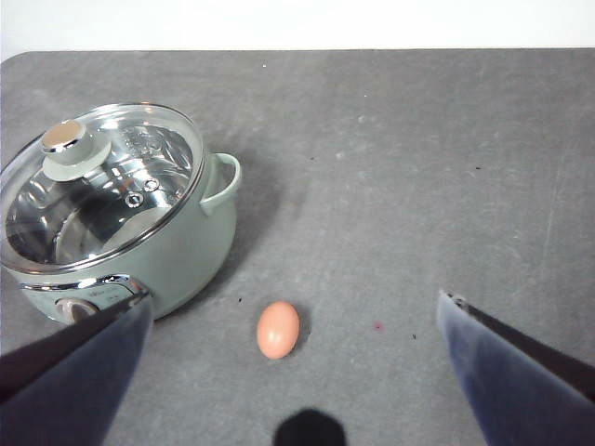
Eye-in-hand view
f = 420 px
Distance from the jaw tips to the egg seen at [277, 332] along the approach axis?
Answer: Something like 22.7 centimetres.
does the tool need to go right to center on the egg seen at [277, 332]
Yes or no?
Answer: No.
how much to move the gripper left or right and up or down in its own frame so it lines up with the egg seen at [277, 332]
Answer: You'd move 2.6 centimetres to the left and 17.7 centimetres down.
